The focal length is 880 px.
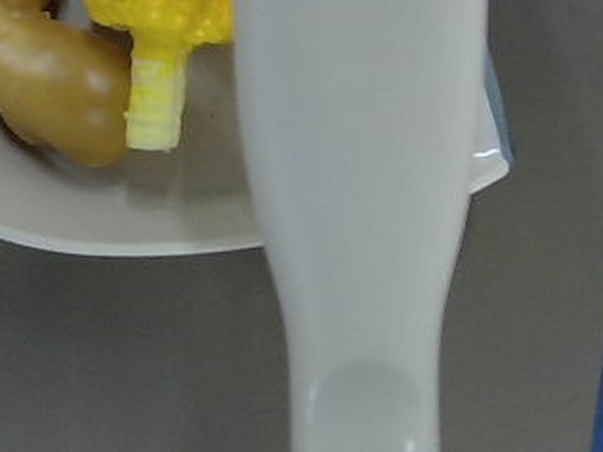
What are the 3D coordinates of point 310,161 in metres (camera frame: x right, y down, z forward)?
(0.001, -0.009, 0.122)

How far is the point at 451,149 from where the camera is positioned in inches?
4.86

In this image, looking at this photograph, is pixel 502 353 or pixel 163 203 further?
pixel 502 353

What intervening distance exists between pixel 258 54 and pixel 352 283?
0.04 m

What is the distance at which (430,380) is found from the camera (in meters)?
0.13

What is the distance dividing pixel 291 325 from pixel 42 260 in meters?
0.21

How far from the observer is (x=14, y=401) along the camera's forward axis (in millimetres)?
328

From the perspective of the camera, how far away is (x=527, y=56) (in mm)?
264

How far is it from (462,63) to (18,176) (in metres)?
0.17

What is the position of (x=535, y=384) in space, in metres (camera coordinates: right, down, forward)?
(0.072, 0.049, 0.276)

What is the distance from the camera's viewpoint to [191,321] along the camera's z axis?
30.5 centimetres

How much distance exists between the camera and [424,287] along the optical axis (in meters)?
0.12

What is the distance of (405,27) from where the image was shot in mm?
119

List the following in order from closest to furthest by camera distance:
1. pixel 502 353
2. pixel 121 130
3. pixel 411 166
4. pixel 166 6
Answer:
pixel 411 166
pixel 166 6
pixel 121 130
pixel 502 353

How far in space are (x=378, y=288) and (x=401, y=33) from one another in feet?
0.12

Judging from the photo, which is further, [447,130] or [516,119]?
[516,119]

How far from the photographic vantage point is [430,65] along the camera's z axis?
0.394 ft

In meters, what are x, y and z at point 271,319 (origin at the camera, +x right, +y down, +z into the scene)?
(-0.010, 0.031, 0.297)

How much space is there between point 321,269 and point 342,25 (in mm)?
34

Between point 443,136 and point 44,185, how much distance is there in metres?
0.17

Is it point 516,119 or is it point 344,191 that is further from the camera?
point 516,119

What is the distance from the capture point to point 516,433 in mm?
279

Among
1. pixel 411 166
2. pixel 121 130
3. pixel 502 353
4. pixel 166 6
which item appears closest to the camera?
pixel 411 166
